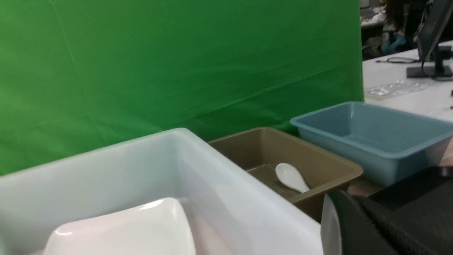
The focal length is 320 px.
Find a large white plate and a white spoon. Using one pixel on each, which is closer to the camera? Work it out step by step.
Large white plate: at (147, 229), depth ≈ 56.2 cm
White spoon: at (290, 177), depth ≈ 66.3 cm
Depths: 56.2 < 66.3
Closer to the camera: large white plate
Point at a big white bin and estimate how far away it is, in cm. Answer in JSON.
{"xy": [162, 165], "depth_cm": 63.1}
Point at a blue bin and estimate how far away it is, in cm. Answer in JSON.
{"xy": [394, 141], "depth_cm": 78.0}
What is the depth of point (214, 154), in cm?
51.8
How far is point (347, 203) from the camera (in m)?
0.094
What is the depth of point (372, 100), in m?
1.175
